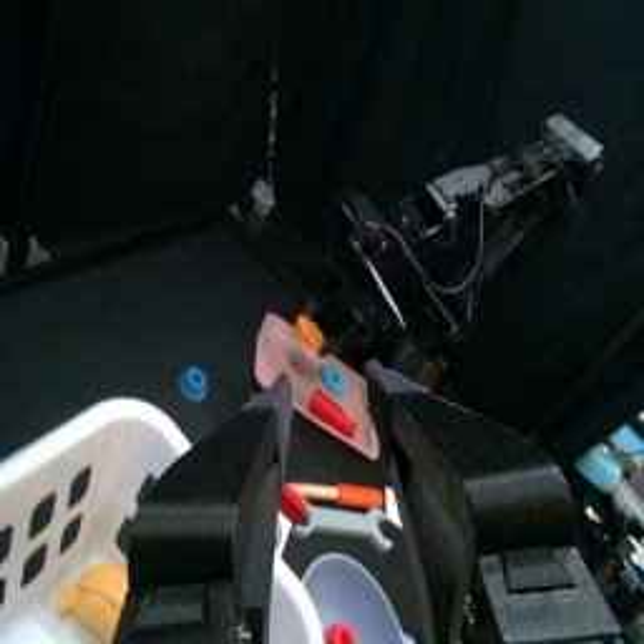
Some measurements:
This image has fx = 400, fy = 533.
Q1. distance camera point (189, 564)
A1. 6.9 cm

Q2. How far away from the viewer does point (529, 514) sit?
A2. 7.2 cm

Q3. what is distance between point (189, 564) and point (529, 514)
A3. 6.2 cm

